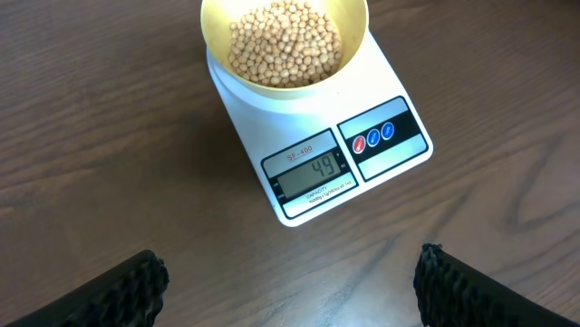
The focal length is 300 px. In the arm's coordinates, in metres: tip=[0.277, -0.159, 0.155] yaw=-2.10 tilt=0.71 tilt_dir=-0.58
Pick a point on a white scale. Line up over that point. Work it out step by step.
White scale: pixel (324, 153)
Where the gripper would land: (283, 251)
Gap right in the image ≈ 0.034 m
Gap up in the image ≈ 0.081 m
Image right, in the arm's axes = (cos(yaw), sin(yaw)) = (cos(-2.10), sin(-2.10)) = (-0.505, -0.863)
Image up, in the arm's axes = (-sin(yaw), cos(yaw)) = (0.863, -0.505)
Move = gap right * image right + gap up * image up = 0.034 * (-0.505, -0.863) + 0.081 * (0.863, -0.505) = (0.053, -0.070) m
New position = tip + move = (0.277, -0.159) + (0.053, -0.070) = (0.330, -0.229) m
Distance to move = sqrt(0.053^2 + (-0.070)^2) = 0.088 m
Already lined up (within 0.02 m)? 0.088 >= 0.02, so no
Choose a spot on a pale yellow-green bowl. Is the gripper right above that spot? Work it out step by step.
Pale yellow-green bowl: pixel (353, 21)
Where the gripper would land: (283, 251)
Gap right in the image ≈ 0.050 m
Gap up in the image ≈ 0.170 m
Image right, in the arm's axes = (cos(yaw), sin(yaw)) = (cos(-2.10), sin(-2.10)) = (-0.505, -0.863)
Image up, in the arm's axes = (-sin(yaw), cos(yaw)) = (0.863, -0.505)
Move = gap right * image right + gap up * image up = 0.050 * (-0.505, -0.863) + 0.170 * (0.863, -0.505) = (0.121, -0.129) m
New position = tip + move = (0.277, -0.159) + (0.121, -0.129) = (0.398, -0.288) m
Distance to move = sqrt(0.121^2 + (-0.129)^2) = 0.177 m
Lined up (within 0.02 m)? 0.177 >= 0.02, so no
